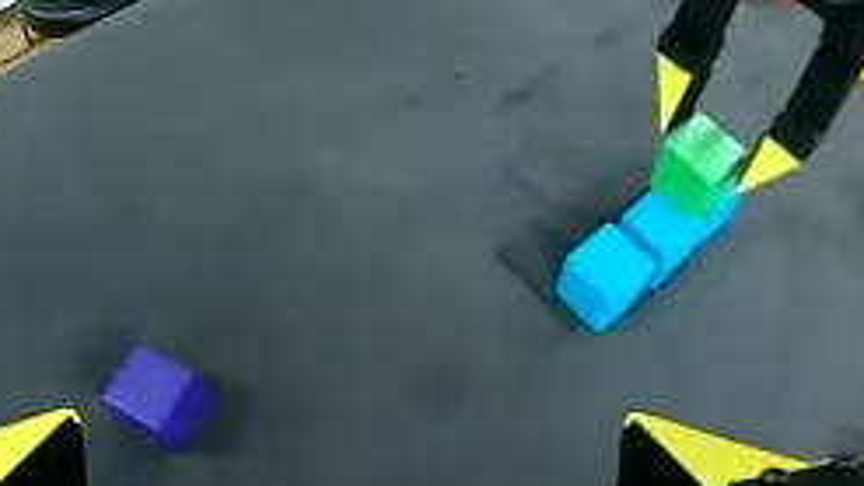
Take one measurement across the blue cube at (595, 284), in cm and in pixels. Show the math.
Physical span ≈ 4.0 cm
Opposite edges: (570, 311), (634, 246)
Span in the image = √((634 − 570)² + (311 − 246)²) = 91 px
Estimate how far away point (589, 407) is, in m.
0.289
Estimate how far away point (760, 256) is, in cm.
32.5
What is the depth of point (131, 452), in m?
0.291
